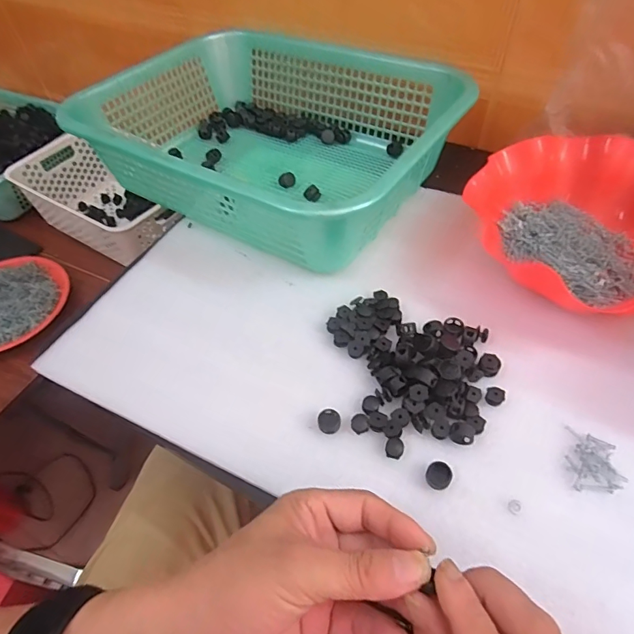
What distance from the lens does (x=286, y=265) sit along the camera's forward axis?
44.8cm

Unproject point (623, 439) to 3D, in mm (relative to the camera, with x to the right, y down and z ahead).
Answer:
(219, 88, 321)

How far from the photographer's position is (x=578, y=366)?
0.356 metres

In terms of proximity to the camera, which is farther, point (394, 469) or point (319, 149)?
point (319, 149)

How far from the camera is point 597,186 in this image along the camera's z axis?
452mm

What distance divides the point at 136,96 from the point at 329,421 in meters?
0.470

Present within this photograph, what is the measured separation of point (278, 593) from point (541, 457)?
0.212m

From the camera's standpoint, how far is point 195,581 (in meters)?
0.219

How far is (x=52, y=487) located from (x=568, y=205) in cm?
123.0

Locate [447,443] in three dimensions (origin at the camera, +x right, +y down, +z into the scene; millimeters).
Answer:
(96, 93, 332)

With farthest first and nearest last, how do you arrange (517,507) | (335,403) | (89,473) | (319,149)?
(89,473) > (319,149) > (335,403) > (517,507)

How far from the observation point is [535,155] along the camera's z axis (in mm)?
462

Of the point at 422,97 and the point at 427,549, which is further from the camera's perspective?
the point at 422,97

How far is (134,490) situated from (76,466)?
31.53 inches

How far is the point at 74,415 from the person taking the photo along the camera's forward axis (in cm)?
110.3

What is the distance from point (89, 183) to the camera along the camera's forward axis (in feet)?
2.916

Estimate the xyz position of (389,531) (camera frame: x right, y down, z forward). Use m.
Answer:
(0.039, 0.115, 0.241)

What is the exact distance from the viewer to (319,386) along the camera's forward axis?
1.193 ft

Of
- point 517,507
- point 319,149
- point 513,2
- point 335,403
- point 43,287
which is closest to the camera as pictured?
point 517,507

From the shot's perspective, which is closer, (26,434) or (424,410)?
(424,410)

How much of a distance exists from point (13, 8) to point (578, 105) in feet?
3.897

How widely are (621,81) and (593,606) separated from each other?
0.433 metres

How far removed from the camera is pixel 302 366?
37.6cm
